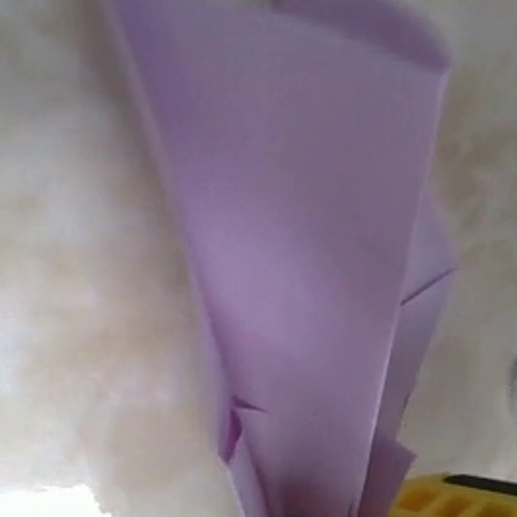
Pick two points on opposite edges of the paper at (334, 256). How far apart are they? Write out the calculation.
Real span: about 12.2 cm
Edge pixels: (270, 7), (395, 493)
Apparent span = sqrt((395 - 270)^2 + (493 - 7)^2) = 502 px
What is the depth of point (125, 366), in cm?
18.4
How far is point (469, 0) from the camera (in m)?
0.211
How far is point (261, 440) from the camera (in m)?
0.203
